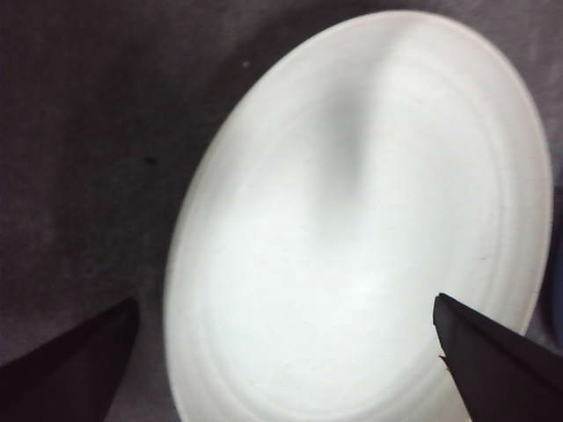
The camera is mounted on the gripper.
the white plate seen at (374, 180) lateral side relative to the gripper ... Right.
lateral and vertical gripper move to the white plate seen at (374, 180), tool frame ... Right: 3.8 centimeters and up: 2.0 centimeters.
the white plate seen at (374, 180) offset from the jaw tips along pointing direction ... 7.1 centimeters.
